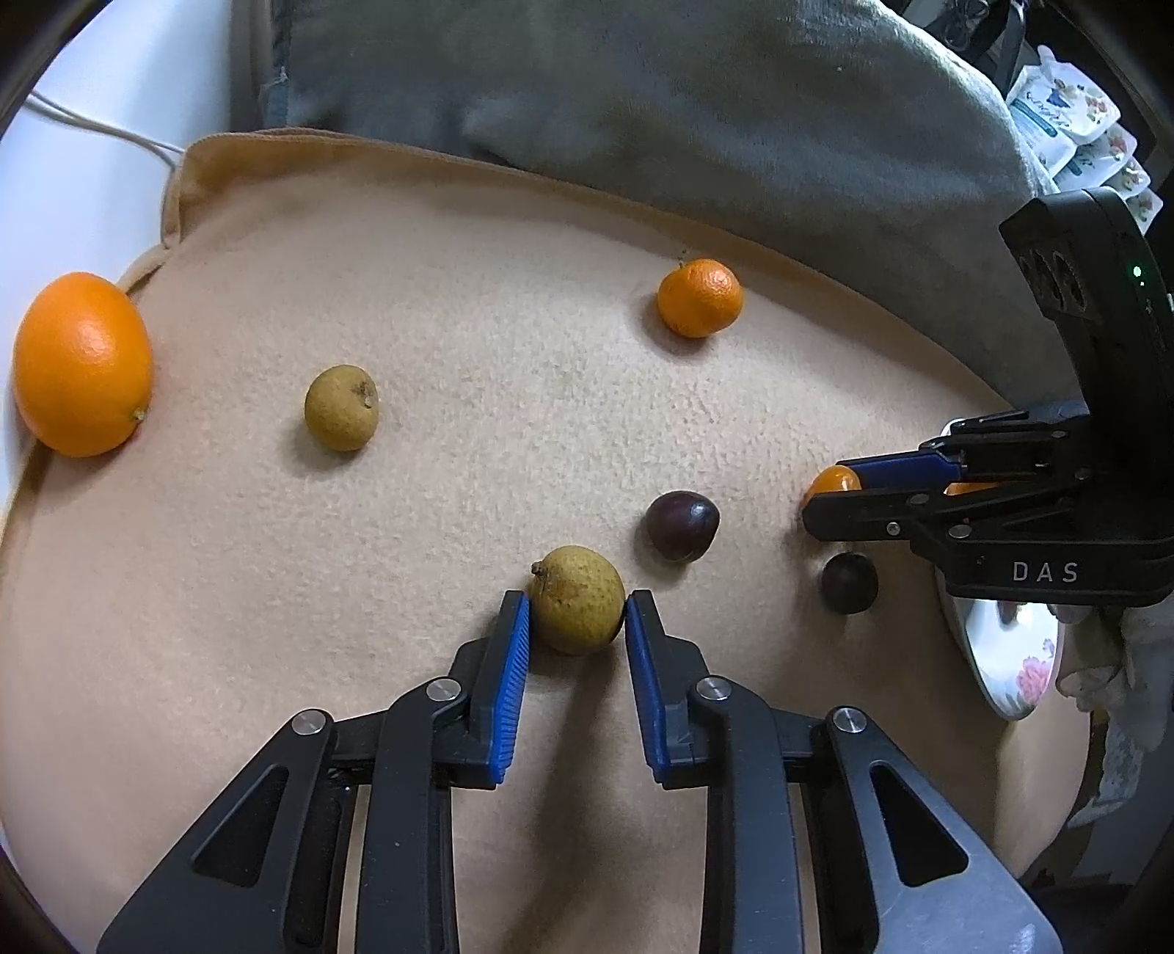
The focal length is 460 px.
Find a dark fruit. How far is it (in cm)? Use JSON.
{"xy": [682, 518], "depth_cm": 13.7}
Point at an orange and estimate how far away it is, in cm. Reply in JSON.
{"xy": [698, 299], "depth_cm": 16.6}
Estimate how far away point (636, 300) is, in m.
0.188
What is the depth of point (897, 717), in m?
0.141
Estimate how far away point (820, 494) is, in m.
0.151
